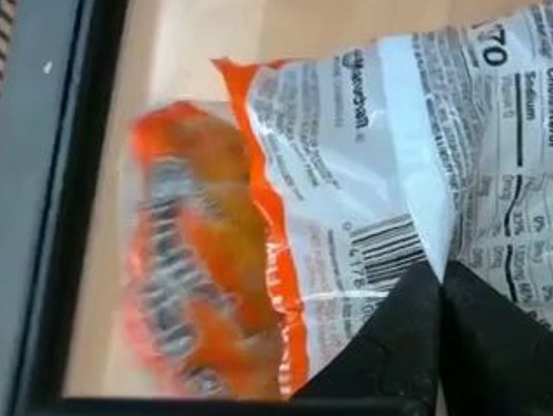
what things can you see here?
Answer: two crinkly packets, a wooden surface, dark gripper fingers and a black edge or frame
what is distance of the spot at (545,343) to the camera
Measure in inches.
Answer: Roughly 2.6 inches.
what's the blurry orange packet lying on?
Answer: it's lying on the light wooden surface.
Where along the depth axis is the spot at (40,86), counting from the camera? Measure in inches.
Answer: Roughly 76.8 inches.
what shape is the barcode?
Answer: it's roughly a rectangle made of thin parallel stripes.
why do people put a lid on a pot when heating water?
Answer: the lid keeps heat in, so the water boils faster.
